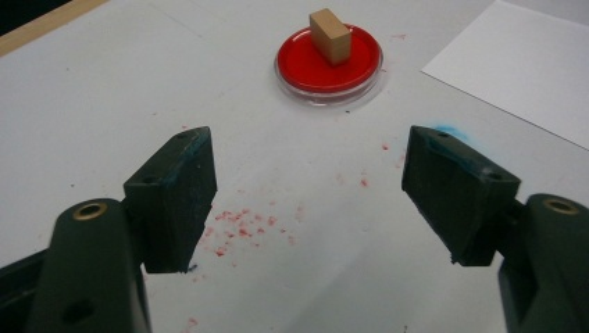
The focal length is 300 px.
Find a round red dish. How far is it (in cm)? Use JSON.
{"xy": [306, 70], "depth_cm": 21.9}
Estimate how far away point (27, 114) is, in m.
0.254
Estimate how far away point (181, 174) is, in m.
0.082
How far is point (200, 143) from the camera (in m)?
0.097
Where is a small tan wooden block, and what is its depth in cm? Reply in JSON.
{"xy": [329, 32], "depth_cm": 20.0}
